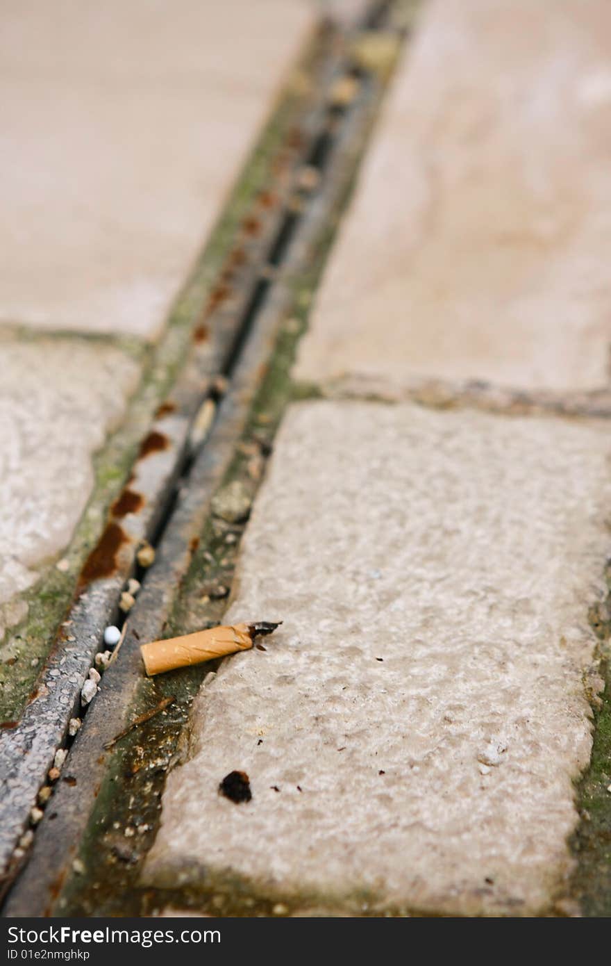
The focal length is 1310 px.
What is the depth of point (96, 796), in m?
0.258
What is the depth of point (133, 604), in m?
0.292
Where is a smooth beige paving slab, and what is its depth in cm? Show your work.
Position in the image: (405, 665)
Endpoints: (316, 904), (489, 418)
Size in pixels = sqrt((489 - 316)^2 + (904 - 418)^2) = 516 px
Physical size: about 10.7 cm
Distance from the camera = focal length * physical size / size in pixels = 1310 * 10.7 / 516 = 27.2 cm
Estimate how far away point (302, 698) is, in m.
0.268
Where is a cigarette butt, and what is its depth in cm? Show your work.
Position in the image: (201, 646)
Endpoints: (144, 661), (281, 622)
Size in pixels = sqrt((281 - 144)^2 + (661 - 622)^2) = 142 px
Physical size: about 3.0 cm
Distance from the camera = focal length * physical size / size in pixels = 1310 * 3.0 / 142 = 27.7 cm
